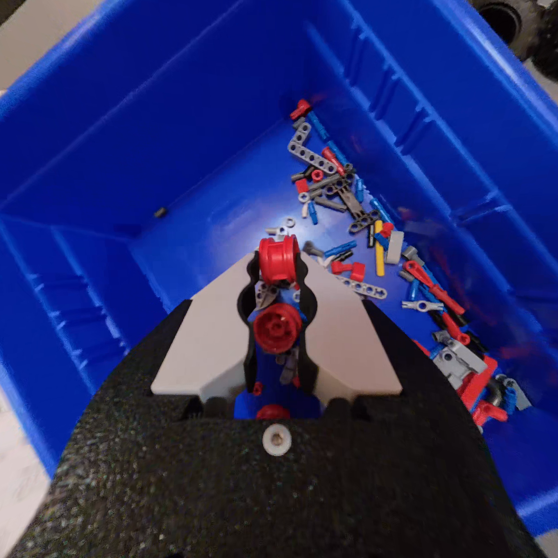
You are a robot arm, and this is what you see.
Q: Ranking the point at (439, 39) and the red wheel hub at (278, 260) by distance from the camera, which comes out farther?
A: the red wheel hub at (278, 260)
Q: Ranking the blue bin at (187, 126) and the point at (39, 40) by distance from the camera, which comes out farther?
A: the point at (39, 40)
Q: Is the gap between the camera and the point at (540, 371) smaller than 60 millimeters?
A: no
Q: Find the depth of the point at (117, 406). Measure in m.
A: 0.060 meters
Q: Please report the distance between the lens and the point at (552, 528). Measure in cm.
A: 11.2 centimeters
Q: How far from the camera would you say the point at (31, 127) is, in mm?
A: 103 millimeters
